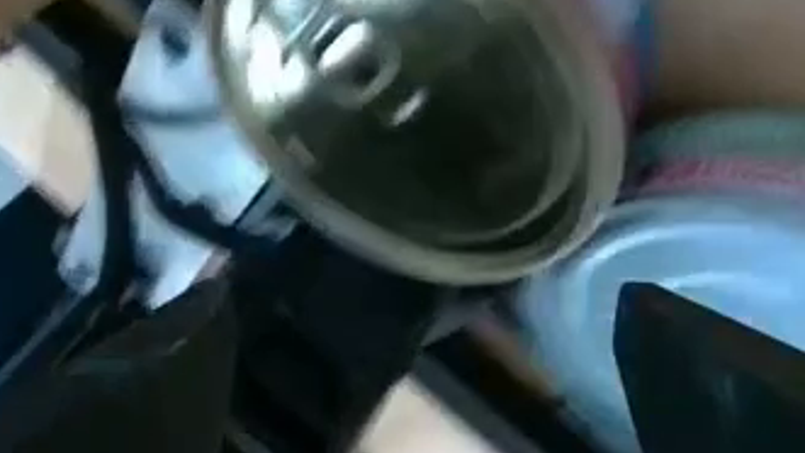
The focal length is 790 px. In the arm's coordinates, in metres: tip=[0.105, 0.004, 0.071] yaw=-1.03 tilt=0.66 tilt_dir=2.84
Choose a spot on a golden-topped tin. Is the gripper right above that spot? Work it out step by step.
Golden-topped tin: pixel (414, 86)
Where the gripper would land: (512, 141)
Offset right in the image ~ -0.019 m
Offset up in the image ~ 0.005 m
Image right, in the arm's axes = (cos(yaw), sin(yaw)) = (cos(-1.03), sin(-1.03)) = (0.515, -0.857)
Image up, in the arm's axes = (-sin(yaw), cos(yaw)) = (0.857, 0.515)
Move = offset right * image right + offset up * image up = -0.019 * (0.515, -0.857) + 0.005 * (0.857, 0.515) = (-0.006, 0.019) m
New position = tip + move = (0.105, 0.004) + (-0.006, 0.019) = (0.099, 0.023) m
Length of the move = sqrt((-0.006)**2 + 0.019**2) = 0.01992 m
Lined up (within 0.02 m)? 0.01992 < 0.02, so yes
